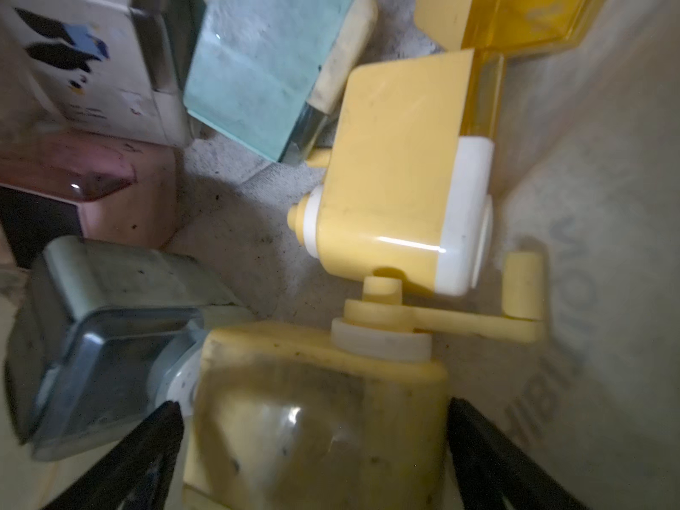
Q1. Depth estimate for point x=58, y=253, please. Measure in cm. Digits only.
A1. 10.1

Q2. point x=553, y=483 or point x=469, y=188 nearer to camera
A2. point x=553, y=483

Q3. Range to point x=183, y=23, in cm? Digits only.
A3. 10.8

